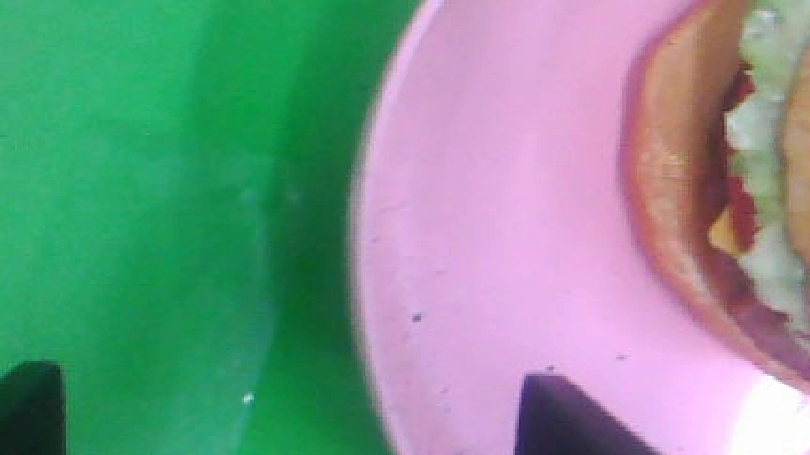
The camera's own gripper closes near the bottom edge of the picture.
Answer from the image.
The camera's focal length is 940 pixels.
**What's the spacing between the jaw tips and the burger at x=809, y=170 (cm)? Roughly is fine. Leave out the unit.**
14

